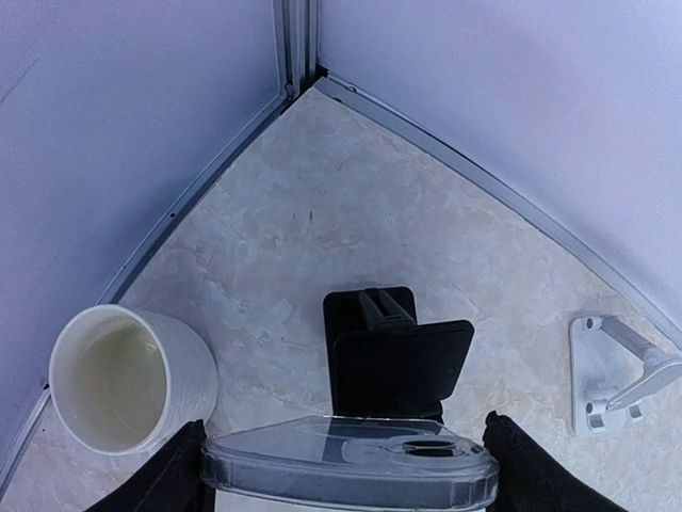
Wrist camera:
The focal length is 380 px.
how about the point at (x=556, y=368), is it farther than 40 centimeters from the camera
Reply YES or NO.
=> NO
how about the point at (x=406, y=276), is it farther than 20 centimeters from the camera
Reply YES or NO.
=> YES
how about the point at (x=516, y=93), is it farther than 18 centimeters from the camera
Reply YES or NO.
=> YES
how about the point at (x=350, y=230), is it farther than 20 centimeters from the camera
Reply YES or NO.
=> YES
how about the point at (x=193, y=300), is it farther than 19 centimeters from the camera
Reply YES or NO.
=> YES
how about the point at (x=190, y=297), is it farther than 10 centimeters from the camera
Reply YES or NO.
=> YES
